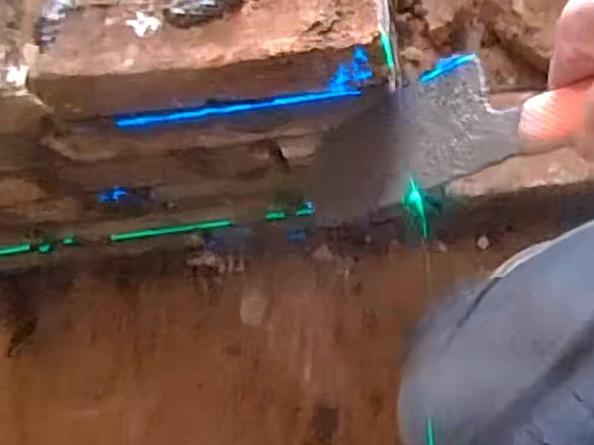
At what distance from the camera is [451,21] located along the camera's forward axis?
2.710ft

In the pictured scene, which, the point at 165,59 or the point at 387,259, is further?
the point at 387,259

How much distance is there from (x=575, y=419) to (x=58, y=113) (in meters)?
0.373

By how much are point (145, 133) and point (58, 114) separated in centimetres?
5.0

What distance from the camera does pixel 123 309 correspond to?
2.803ft

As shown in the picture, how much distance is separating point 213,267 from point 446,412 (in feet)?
1.273

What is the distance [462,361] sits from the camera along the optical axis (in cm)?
50.0

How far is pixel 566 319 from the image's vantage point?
462mm

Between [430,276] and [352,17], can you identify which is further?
[430,276]

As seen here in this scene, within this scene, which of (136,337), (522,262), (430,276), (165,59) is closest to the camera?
(165,59)

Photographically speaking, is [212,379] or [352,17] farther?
[212,379]

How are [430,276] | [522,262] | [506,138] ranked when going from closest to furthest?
1. [506,138]
2. [522,262]
3. [430,276]

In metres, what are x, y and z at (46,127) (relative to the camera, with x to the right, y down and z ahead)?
(-0.153, -0.062, 0.489)

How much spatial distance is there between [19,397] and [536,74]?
25.89 inches

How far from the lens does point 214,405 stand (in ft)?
2.601

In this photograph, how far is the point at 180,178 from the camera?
0.588m

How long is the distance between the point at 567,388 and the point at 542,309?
0.057 metres

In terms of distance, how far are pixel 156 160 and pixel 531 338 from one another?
0.298m

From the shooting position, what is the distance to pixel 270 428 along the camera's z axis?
76.8 centimetres

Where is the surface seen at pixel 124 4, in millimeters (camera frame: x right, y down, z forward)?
(-97, -127, 433)

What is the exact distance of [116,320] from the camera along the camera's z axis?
0.852m

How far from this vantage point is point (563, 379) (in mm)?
450

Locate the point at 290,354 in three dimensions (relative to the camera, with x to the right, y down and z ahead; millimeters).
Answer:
(-1, 136, 776)
